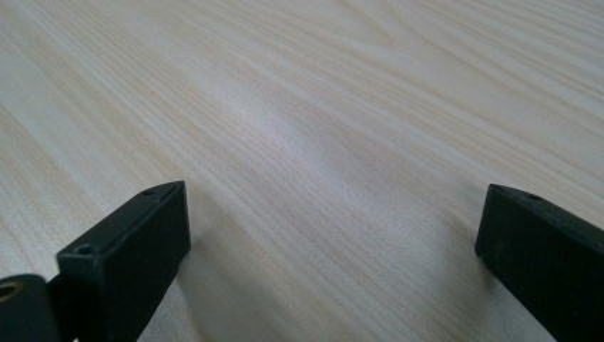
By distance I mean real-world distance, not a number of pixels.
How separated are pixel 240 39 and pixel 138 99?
52mm

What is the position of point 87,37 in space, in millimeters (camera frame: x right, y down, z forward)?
(-100, -62, 143)

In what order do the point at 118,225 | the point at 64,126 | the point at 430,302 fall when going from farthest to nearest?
the point at 64,126 → the point at 430,302 → the point at 118,225

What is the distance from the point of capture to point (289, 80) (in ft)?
0.430

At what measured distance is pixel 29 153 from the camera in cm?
11.5

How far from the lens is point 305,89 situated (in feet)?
0.423

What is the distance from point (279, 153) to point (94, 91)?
0.274ft

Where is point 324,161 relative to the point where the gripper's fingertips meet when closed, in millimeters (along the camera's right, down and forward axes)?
(-1, -10, 1)

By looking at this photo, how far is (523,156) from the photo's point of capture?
0.374ft

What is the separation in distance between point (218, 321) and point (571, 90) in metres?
0.162

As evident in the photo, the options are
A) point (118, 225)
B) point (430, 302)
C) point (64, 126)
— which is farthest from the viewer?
point (64, 126)

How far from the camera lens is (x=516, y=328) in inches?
3.47

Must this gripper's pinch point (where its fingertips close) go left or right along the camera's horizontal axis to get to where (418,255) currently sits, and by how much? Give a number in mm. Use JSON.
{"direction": "right", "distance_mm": 28}

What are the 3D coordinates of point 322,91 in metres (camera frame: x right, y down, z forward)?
(0.009, -0.033, 0.128)

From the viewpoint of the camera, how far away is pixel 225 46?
140 millimetres

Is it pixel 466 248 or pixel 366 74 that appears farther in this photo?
pixel 366 74

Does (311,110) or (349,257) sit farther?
(311,110)

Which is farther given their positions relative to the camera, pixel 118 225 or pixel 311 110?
pixel 311 110

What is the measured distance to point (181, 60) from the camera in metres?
0.136

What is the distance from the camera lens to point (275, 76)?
132 mm

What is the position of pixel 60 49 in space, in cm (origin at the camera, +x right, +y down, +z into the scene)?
(-11.0, -5.5, 14.0)

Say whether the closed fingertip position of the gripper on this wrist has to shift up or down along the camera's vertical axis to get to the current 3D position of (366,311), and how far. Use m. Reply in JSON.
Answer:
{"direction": "down", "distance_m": 0.034}

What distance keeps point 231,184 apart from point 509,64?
0.130 meters

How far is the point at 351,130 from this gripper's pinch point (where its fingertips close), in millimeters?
25

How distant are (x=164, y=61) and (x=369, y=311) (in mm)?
128

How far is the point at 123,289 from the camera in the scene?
5.3 centimetres

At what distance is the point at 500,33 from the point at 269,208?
13.6cm
